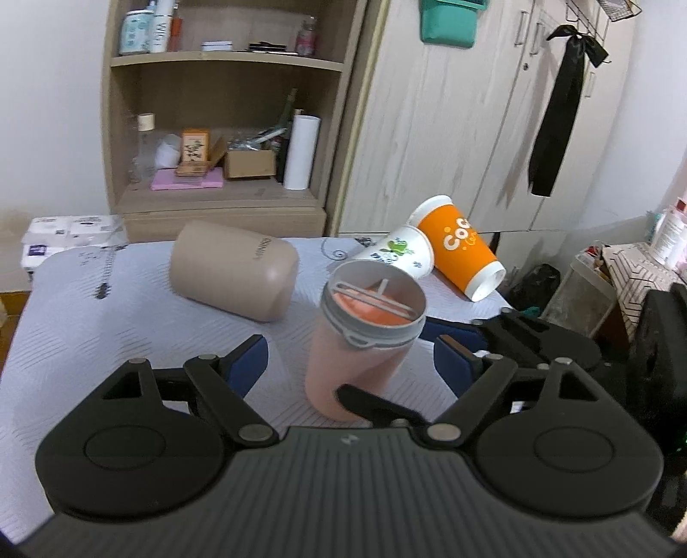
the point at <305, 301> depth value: 32.6 centimetres
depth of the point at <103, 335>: 22.3 centimetres
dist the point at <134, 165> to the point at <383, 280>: 72.5 centimetres
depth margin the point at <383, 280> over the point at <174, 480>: 16.0 centimetres
